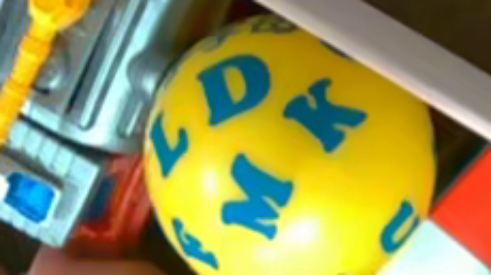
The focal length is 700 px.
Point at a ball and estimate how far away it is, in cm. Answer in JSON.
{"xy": [289, 139], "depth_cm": 12.7}
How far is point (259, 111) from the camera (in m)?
0.128
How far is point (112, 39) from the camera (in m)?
0.147
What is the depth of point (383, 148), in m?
0.132
